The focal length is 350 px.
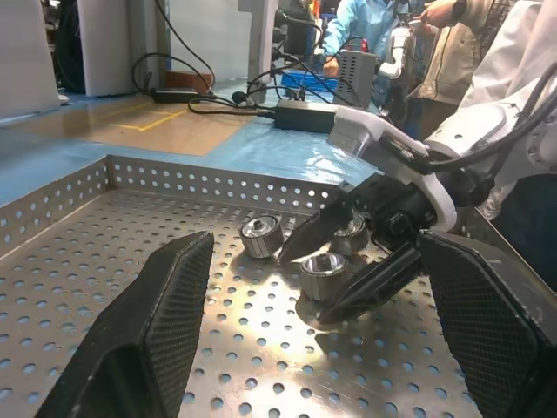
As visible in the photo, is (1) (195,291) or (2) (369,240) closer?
(1) (195,291)

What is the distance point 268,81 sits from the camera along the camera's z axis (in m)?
0.852

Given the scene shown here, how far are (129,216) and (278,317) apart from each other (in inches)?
7.46

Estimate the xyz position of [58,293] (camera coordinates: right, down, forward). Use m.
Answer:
(-0.149, 0.056, 0.226)

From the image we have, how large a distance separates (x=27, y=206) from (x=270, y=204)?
21.6cm

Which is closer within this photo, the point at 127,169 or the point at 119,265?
the point at 119,265

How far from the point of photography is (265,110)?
33.87 inches

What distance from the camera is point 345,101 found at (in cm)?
99.3

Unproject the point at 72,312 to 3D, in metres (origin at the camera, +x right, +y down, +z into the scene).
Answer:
(-0.131, 0.065, 0.213)

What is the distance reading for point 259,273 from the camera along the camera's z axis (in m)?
0.269

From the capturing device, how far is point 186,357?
0.078 metres

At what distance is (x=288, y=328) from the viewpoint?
21.9 cm

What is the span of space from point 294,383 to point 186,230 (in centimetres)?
18.0

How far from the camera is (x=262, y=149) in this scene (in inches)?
22.38

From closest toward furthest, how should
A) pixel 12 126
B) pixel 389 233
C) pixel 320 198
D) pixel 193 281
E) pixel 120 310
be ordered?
1. pixel 120 310
2. pixel 193 281
3. pixel 389 233
4. pixel 320 198
5. pixel 12 126

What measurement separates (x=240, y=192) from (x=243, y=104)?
1.843 feet

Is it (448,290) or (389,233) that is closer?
(448,290)

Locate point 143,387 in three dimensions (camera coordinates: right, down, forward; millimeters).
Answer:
(-25, 33, 62)

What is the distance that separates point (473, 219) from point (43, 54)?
30.80 inches

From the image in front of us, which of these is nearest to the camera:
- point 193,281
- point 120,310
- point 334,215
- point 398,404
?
point 120,310

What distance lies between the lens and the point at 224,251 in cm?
29.3

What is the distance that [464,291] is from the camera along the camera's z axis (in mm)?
79
